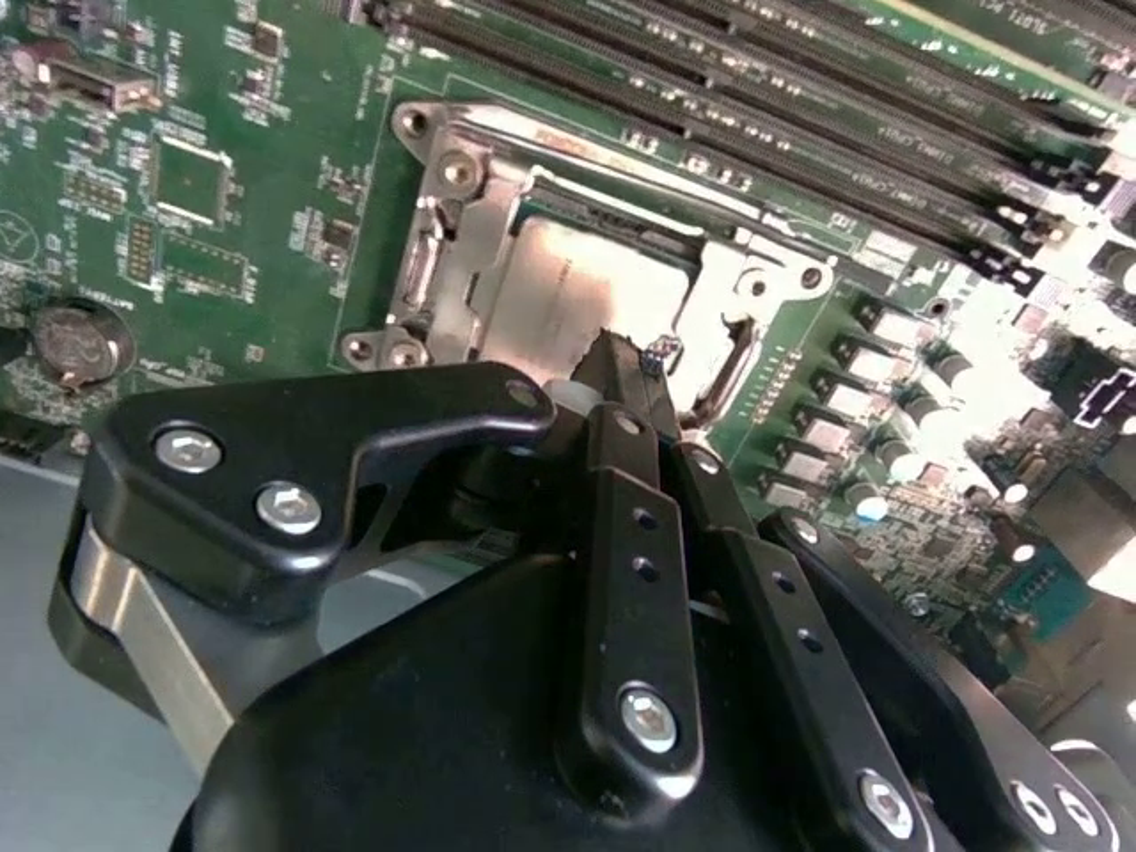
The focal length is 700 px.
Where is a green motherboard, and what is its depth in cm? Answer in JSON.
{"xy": [233, 197], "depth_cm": 15.7}
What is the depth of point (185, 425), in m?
0.074
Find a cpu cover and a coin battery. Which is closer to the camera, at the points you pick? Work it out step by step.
Cpu cover: pixel (464, 180), depth ≈ 14.7 cm
Coin battery: pixel (77, 339), depth ≈ 16.9 cm
Compare the depths: 14.7 < 16.9
Answer: cpu cover
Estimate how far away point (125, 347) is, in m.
0.173
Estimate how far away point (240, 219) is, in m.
0.159
